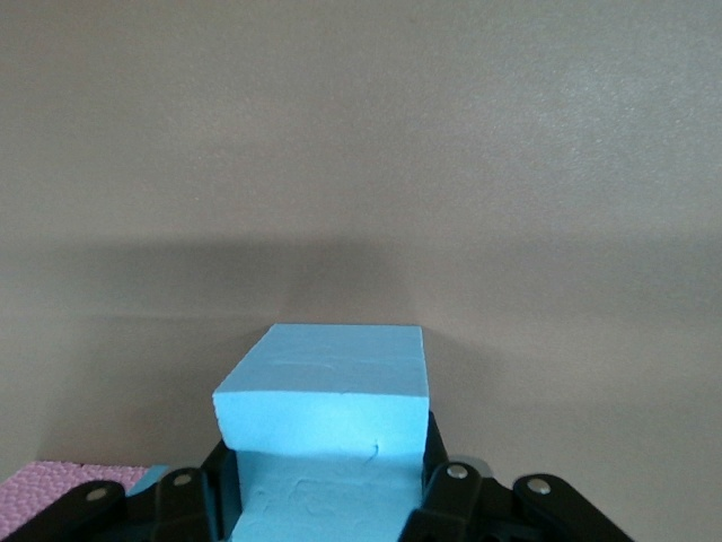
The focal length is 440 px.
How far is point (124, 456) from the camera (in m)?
0.199
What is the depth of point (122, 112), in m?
0.171
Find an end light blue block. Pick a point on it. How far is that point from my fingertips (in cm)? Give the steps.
Where the fingertips would meet: at (334, 431), depth ~ 16.4 cm
End light blue block: at (322, 411), depth ~ 12.0 cm
Ahead = object depth - fingertip depth = 12.0 - 16.4 = -4.4 cm
Right of the fingertips ~ -0.1 cm
Down from the fingertips ~ -2.2 cm
Total distance = sqrt(ahead**2 + right**2 + down**2) = sqrt((-4.4)**2 + (-0.1)**2 + (-2.2)**2) = 4.9 cm
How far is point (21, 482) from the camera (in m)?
0.197
